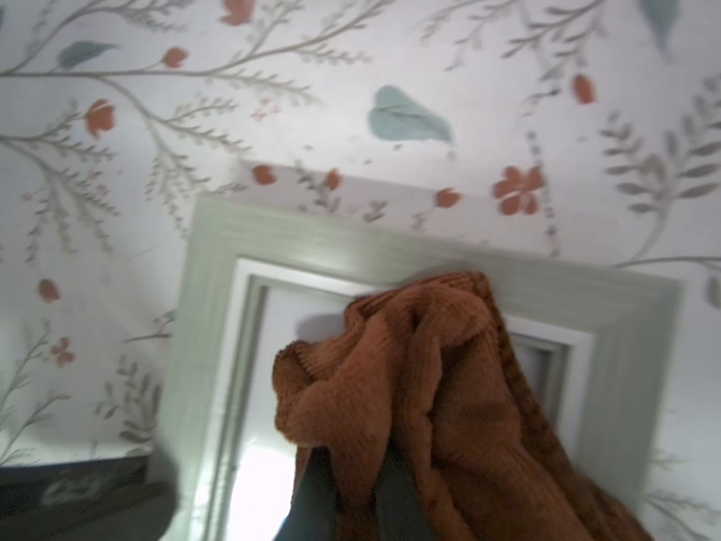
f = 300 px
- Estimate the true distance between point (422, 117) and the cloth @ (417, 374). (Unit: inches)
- Roughly 3.3 in.
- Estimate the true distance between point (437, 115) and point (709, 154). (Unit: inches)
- Roughly 3.4 in.
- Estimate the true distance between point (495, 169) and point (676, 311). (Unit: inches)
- Roughly 2.5 in.
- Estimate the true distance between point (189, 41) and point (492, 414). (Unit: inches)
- Roughly 6.8 in.
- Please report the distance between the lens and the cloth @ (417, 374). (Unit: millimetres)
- The camera is 85 mm from the cloth @ (417, 374).
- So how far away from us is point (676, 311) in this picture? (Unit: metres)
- Somewhere near 0.088 m.
